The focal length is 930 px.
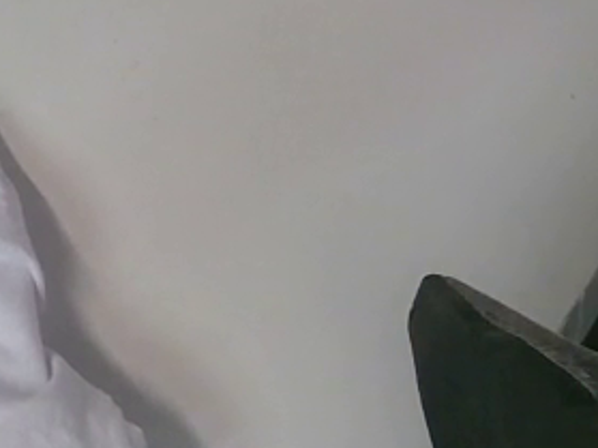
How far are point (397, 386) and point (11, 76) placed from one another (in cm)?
22.6

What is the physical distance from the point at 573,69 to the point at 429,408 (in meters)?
0.356

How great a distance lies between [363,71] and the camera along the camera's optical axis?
454 mm

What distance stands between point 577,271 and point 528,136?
0.067m

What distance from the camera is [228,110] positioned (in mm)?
436

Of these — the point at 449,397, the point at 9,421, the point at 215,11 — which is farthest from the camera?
the point at 215,11

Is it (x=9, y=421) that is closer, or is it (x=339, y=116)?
(x=9, y=421)

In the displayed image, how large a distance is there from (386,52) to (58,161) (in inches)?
6.60

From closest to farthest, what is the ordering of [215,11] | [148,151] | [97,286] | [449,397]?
[449,397] < [97,286] < [148,151] < [215,11]

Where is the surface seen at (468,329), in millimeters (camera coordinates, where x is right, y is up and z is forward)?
(22, -14, 132)

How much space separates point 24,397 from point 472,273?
20.2 centimetres

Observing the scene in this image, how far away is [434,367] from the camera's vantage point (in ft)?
0.477

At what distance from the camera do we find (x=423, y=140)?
1.458ft

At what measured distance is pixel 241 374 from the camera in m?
0.392

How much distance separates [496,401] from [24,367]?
25.6 cm

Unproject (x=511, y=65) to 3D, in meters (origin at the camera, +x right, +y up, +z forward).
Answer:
(0.100, 0.077, 0.467)

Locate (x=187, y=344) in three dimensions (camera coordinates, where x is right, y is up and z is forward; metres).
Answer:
(-0.048, -0.051, 0.393)

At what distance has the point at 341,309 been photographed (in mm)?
409

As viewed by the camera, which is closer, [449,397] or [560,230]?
[449,397]

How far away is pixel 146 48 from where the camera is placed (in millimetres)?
443

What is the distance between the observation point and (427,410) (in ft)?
0.493

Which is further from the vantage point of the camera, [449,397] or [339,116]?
[339,116]

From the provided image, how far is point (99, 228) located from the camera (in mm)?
406
